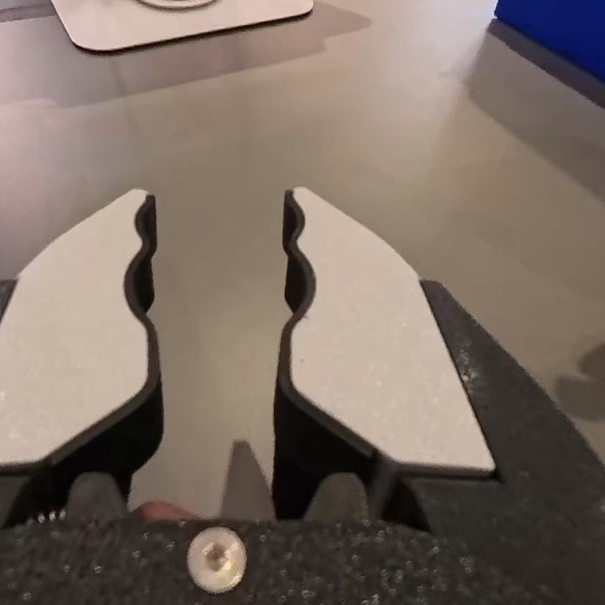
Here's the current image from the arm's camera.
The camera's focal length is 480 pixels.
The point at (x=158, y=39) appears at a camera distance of 34.6 centimetres.
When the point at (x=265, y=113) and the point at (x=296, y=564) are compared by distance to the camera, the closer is the point at (x=296, y=564).
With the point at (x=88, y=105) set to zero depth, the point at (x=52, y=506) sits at -23.0 centimetres.
